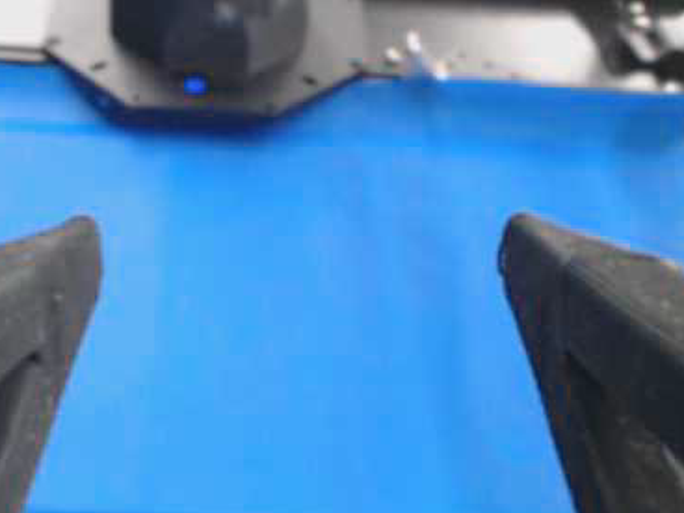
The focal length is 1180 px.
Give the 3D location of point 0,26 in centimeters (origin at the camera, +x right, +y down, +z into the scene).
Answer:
(-21.9, -14.7, 74.5)

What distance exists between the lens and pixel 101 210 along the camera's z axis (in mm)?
624

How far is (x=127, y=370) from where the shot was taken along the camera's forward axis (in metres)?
0.550

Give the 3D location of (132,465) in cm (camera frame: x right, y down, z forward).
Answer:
(-9.0, 9.0, 51.2)

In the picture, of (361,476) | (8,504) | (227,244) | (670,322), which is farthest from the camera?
(227,244)

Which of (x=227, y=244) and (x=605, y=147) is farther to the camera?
(x=605, y=147)

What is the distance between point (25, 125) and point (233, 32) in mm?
130

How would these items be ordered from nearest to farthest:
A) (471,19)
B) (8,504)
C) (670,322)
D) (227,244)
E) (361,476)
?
(670,322) < (8,504) < (361,476) < (227,244) < (471,19)

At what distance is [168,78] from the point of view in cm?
67.7

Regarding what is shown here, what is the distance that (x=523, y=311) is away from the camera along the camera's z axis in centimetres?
15.6

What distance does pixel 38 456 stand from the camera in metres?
0.144

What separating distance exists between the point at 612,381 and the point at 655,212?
1.908ft

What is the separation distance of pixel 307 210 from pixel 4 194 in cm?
16.3

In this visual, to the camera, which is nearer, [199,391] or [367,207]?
[199,391]

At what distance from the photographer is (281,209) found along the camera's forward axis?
643mm

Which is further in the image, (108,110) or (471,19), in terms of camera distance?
(471,19)

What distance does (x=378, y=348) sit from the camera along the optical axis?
580 mm

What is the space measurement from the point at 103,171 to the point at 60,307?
51.1 cm

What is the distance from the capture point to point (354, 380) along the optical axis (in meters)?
0.564

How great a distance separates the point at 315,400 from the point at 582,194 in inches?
8.98

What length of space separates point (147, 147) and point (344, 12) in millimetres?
173

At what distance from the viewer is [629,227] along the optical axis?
0.672 m

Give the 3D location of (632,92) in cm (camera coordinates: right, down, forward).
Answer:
(17.7, -10.0, 72.5)
